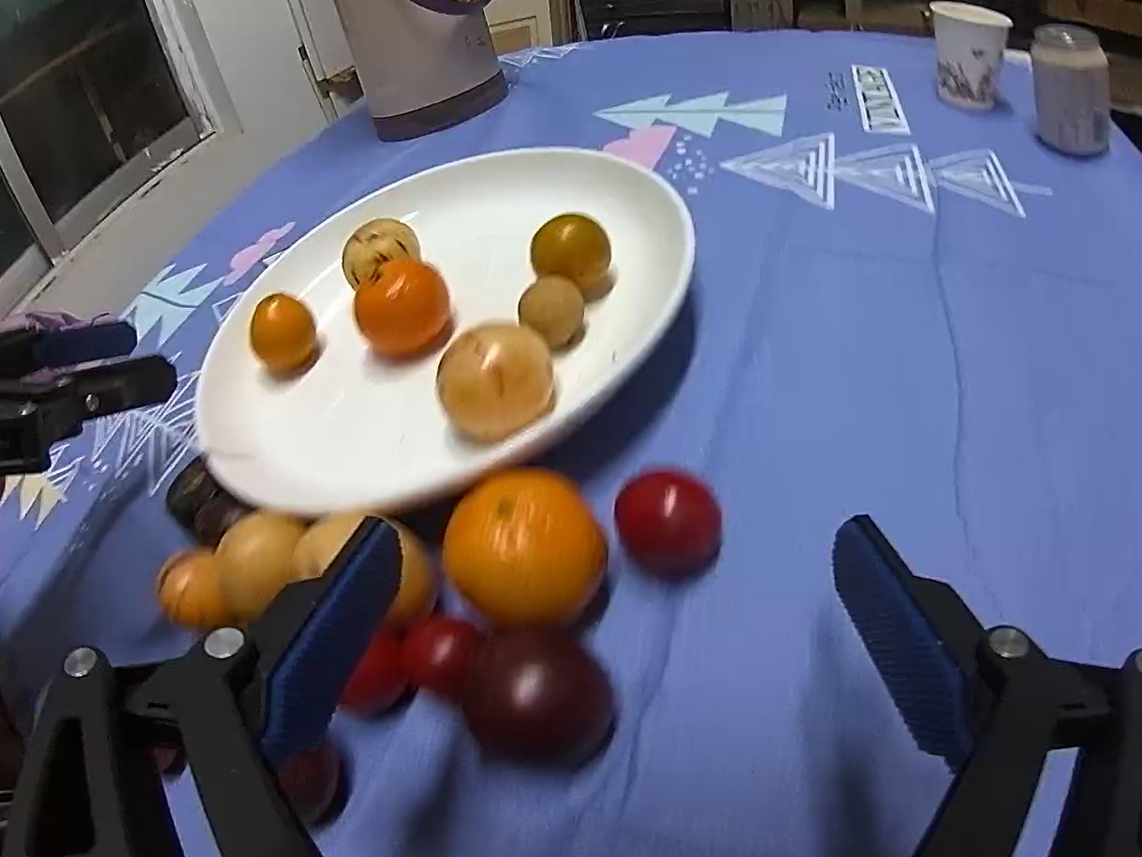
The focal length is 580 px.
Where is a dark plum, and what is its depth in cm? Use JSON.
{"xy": [538, 693], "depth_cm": 12.0}
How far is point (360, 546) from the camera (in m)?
0.095
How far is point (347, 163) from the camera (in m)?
0.536
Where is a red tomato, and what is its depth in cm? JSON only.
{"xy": [666, 509], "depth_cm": 15.7}
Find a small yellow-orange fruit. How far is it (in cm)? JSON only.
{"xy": [283, 332], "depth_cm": 25.2}
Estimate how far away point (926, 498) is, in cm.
16.8
